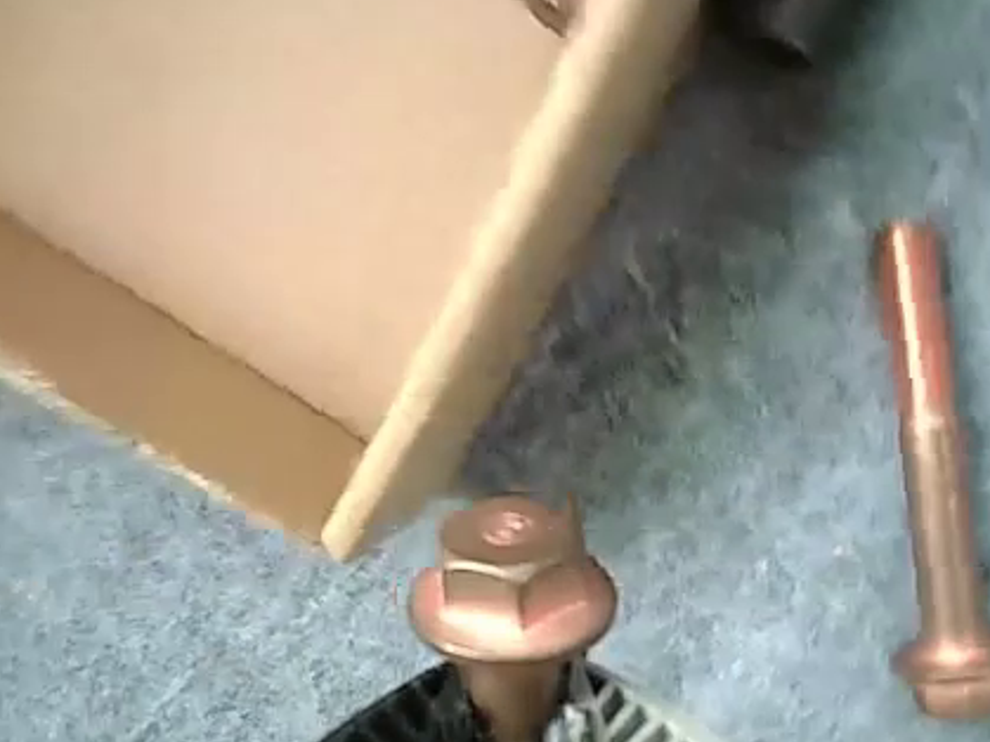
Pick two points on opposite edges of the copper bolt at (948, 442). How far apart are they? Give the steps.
True span ≈ 7.2 cm
Edge pixels: (939, 244), (962, 716)
Span in the image = sqrt((962 - 939)^2 + (716 - 244)^2) = 473 px
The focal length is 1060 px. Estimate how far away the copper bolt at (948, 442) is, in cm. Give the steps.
Distance from the camera = focal length * true span / span in the image = 1060 * 7.2 / 473 = 16.1 cm
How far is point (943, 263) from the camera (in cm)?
16.3
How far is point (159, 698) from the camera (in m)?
0.21
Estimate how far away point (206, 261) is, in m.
0.18
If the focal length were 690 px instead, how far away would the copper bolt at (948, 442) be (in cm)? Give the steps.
Distance from the camera = focal length * true span / span in the image = 690 * 7.2 / 473 = 10.5 cm
